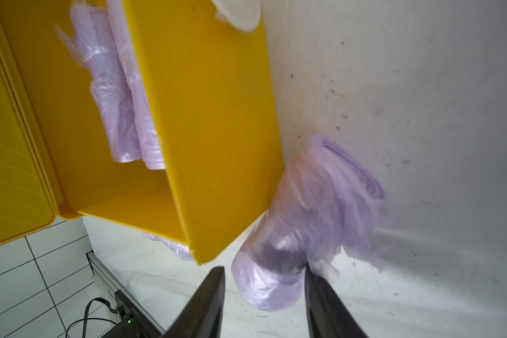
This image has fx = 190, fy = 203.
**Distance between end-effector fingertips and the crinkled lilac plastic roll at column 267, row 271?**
~0.3 cm

